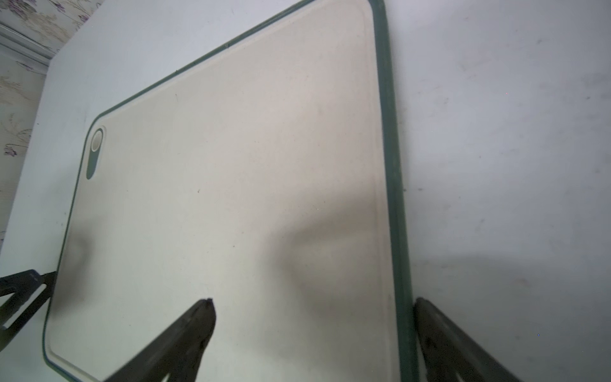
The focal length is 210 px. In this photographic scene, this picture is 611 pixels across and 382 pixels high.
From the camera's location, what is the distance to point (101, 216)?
9.20 inches

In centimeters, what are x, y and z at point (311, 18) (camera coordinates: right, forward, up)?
(0.4, 14.6, 10.9)

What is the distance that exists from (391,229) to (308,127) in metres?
0.072

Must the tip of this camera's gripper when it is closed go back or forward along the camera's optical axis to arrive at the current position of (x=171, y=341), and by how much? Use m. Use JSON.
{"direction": "back", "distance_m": 0.024}

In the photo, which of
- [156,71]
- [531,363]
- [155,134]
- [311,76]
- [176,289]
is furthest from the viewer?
[156,71]

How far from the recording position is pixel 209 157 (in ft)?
0.548

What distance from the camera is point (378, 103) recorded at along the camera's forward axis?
0.381ft

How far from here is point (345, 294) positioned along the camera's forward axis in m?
0.111

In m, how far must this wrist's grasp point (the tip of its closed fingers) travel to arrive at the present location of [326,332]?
0.027

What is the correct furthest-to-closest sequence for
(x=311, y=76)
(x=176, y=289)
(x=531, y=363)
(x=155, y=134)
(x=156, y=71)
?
1. (x=156, y=71)
2. (x=155, y=134)
3. (x=176, y=289)
4. (x=311, y=76)
5. (x=531, y=363)

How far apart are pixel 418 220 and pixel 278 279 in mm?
83

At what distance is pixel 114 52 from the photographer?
0.321m

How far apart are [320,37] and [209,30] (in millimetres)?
135

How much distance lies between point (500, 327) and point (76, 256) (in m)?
0.375

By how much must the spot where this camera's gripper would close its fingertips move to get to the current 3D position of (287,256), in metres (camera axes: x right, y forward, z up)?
(-0.011, 0.031, 0.014)

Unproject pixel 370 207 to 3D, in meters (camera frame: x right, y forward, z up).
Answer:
(0.034, 0.111, -0.008)

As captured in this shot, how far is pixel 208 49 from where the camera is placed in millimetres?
199

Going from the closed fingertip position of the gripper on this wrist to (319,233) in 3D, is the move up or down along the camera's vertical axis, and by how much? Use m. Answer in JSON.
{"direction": "up", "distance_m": 0.028}

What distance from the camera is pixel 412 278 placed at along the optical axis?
0.326 ft

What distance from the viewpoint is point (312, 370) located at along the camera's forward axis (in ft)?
0.367

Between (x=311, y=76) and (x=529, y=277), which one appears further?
(x=311, y=76)

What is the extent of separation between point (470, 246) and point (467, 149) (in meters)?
0.040

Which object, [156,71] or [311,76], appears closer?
[311,76]

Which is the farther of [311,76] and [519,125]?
[311,76]

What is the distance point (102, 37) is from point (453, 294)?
1.863ft

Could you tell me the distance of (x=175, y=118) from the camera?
0.201 metres

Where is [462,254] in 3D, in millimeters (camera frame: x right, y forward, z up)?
(68, 93, -26)
